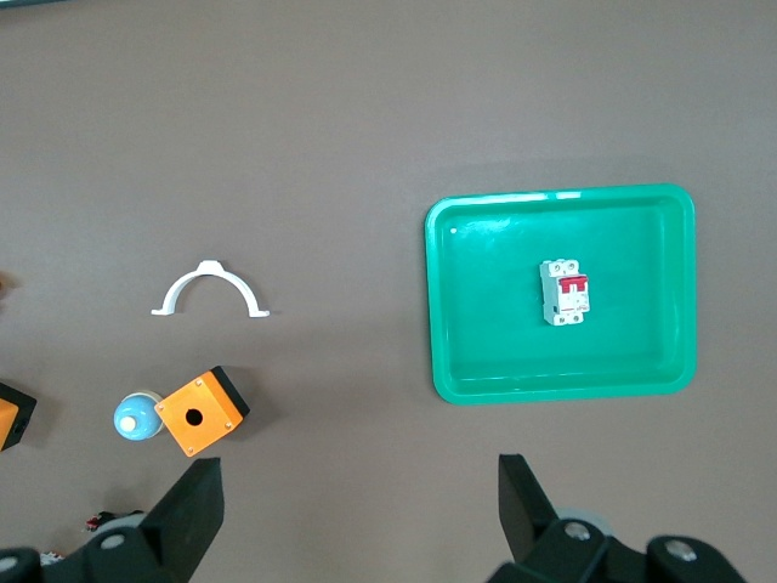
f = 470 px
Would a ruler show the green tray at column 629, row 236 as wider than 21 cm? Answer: yes
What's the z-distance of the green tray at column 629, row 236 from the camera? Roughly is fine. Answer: 60 cm
